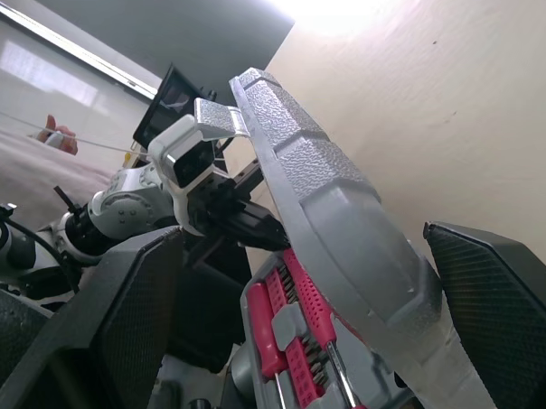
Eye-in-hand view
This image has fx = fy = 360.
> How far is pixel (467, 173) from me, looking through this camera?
204 millimetres, roughly.
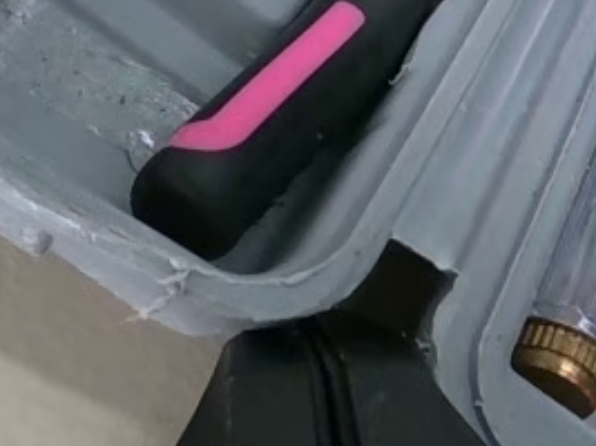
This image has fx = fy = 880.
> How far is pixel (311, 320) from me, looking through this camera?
77 millimetres, roughly.
